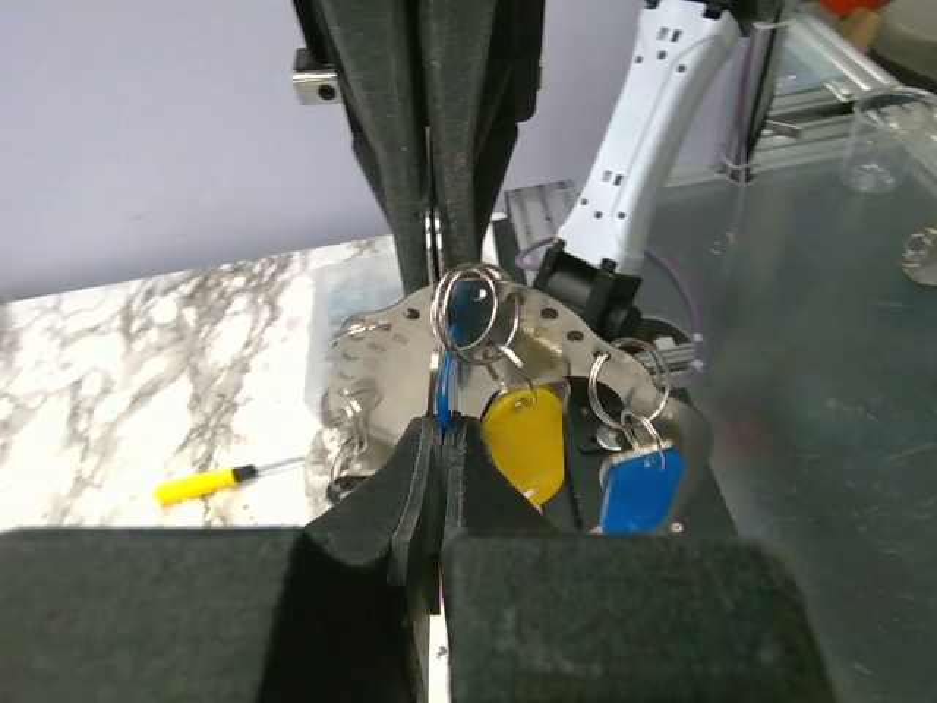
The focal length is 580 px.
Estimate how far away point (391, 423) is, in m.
0.16
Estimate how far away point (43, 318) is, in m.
0.76
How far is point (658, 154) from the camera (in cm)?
42.8
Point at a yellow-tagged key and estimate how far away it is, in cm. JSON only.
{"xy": [521, 423], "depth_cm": 14.4}
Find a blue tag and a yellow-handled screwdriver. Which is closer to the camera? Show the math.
Blue tag: pixel (639, 484), depth ~ 16.0 cm
Yellow-handled screwdriver: pixel (199, 484), depth ~ 54.7 cm
Comparison: 16.0 < 54.7
Closer to the camera: blue tag
